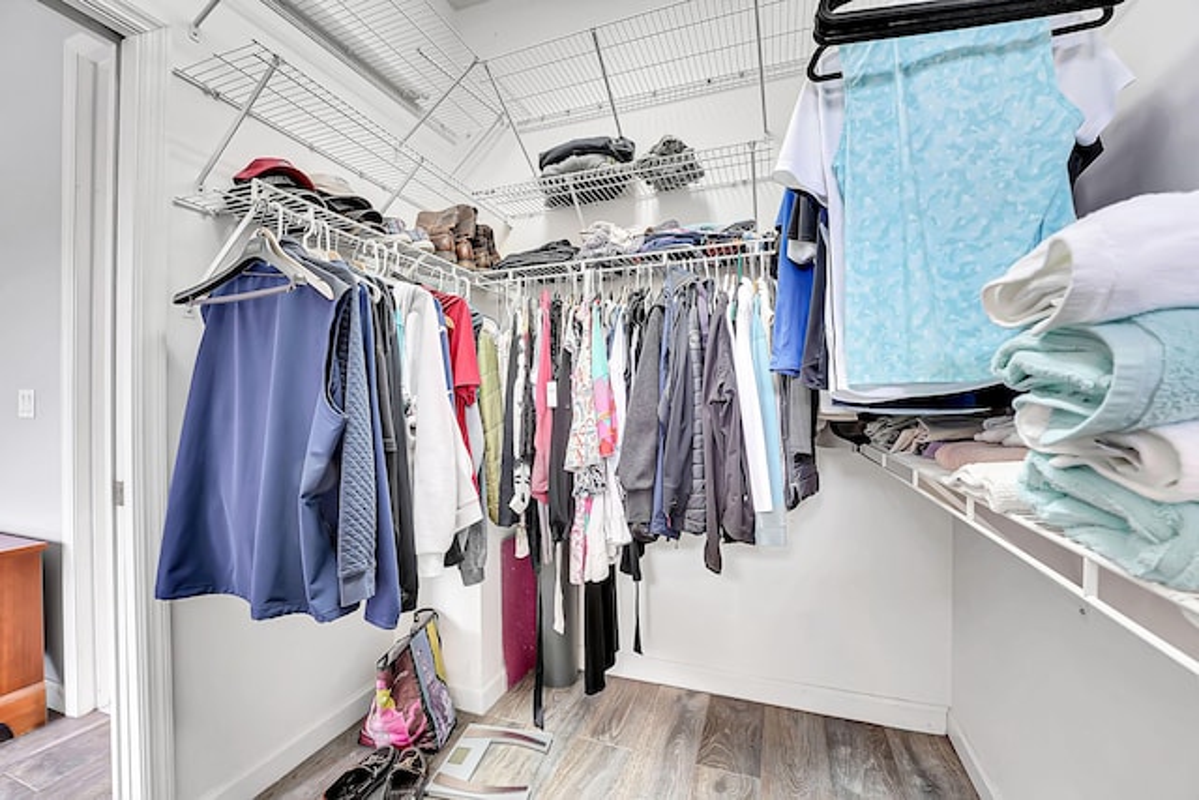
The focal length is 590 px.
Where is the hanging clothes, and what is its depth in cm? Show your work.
Position in the image: (283, 458)
Opposite edges: (272, 266), (280, 615)
Size in pixels = sqrt((280 - 272)^2 + (615 - 266)^2) = 349 px
Physical size ≈ 65.8 cm
Depth = focal length * physical size / size in pixels = 590 * 65.8 / 349 = 111.2 cm
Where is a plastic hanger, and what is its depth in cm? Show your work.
Position in the image: (244, 261)
Opposite edges: (171, 298), (321, 276)
Size in pixels = sqrt((321 - 171)^2 + (298 - 276)^2) = 152 px
Physical size ≈ 28.0 cm
Depth = focal length * physical size / size in pixels = 590 * 28.0 / 152 = 108.7 cm
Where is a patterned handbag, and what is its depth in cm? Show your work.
Position in the image: (411, 692)
Opposite edges: (401, 748), (428, 609)
Size in pixels = sqrt((428 - 401)^2 + (748 - 609)^2) = 142 px
Physical size ≈ 41.3 cm
Depth = focal length * physical size / size in pixels = 590 * 41.3 / 142 = 171.6 cm
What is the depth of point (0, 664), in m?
1.706
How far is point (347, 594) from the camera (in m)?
1.026
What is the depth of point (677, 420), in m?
1.534
